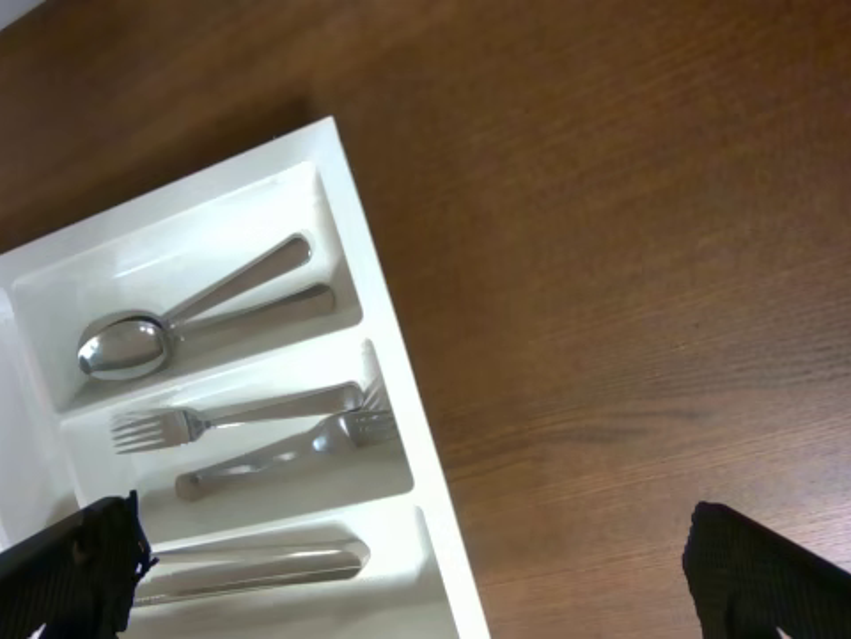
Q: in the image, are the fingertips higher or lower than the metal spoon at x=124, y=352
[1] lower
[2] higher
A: [1] lower
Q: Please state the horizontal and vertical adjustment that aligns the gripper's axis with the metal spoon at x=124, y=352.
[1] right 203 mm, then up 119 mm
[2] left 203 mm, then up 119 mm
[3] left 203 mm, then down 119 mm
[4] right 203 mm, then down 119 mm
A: [3] left 203 mm, then down 119 mm
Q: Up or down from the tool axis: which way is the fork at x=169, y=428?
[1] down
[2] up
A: [1] down
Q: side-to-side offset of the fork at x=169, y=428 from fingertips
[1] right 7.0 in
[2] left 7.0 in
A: [2] left 7.0 in
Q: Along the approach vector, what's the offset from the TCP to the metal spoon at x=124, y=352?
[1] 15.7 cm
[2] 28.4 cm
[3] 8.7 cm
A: [2] 28.4 cm
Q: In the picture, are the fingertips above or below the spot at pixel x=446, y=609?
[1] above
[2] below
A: [1] above
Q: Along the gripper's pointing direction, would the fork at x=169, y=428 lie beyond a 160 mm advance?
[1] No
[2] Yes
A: [2] Yes
